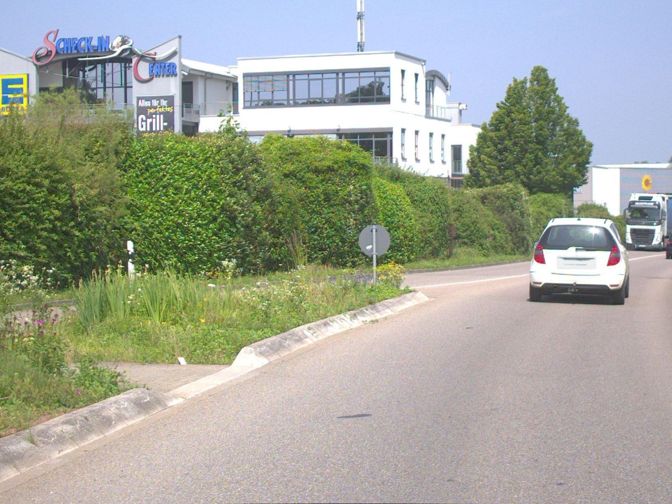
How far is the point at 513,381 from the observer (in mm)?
13404

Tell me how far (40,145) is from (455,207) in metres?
27.7

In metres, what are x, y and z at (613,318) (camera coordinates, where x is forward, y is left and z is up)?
(21.49, -4.14, -0.99)

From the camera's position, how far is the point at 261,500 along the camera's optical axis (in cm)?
802

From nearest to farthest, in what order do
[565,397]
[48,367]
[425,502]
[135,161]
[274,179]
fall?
[425,502], [48,367], [565,397], [135,161], [274,179]

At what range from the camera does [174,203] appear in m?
32.7

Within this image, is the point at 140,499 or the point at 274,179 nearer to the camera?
the point at 140,499

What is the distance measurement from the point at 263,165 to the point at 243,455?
27499 mm

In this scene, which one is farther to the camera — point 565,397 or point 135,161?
point 135,161

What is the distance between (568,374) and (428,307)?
29.9ft

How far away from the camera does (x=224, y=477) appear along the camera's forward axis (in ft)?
28.5

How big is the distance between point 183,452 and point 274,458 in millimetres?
639

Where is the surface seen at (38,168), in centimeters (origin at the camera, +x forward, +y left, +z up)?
(2734, 565, 158)

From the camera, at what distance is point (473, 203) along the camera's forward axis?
61.2 m

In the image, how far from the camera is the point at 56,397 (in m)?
11.1

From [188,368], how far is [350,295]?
771cm

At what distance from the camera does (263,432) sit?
10474 mm

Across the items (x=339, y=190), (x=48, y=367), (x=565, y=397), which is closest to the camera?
(x=48, y=367)

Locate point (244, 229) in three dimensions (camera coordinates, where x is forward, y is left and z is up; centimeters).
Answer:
(3552, 225, 55)

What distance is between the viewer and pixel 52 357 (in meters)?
11.7

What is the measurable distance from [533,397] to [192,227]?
2161 cm

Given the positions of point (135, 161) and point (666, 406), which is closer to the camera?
point (666, 406)

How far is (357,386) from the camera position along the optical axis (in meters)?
13.0
